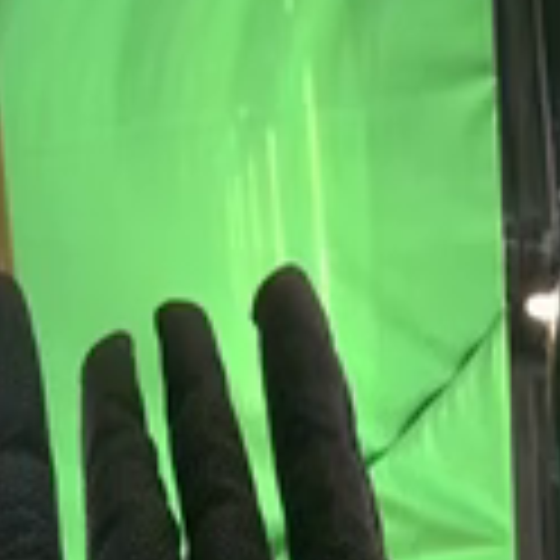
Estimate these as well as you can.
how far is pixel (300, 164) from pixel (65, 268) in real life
0.630 meters
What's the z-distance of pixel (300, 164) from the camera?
1.373 meters
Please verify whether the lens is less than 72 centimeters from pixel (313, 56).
No
